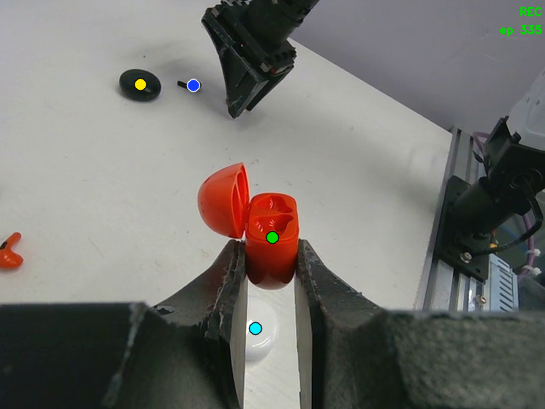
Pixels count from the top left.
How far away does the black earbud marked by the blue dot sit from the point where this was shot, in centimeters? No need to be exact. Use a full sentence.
From the lens, the black earbud marked by the blue dot is about 46 centimetres away.
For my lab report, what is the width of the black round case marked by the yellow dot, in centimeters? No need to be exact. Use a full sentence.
In reality, the black round case marked by the yellow dot is 5 centimetres wide.
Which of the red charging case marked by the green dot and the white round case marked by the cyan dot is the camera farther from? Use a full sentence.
Between the red charging case marked by the green dot and the white round case marked by the cyan dot, the more distant from the lens is the white round case.
